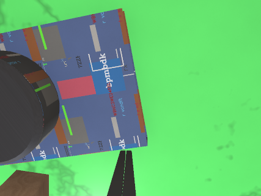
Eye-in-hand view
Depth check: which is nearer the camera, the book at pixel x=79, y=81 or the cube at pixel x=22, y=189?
The book.
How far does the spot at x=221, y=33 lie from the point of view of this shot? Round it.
~0.15 m.
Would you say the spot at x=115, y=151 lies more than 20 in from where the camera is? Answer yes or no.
No.
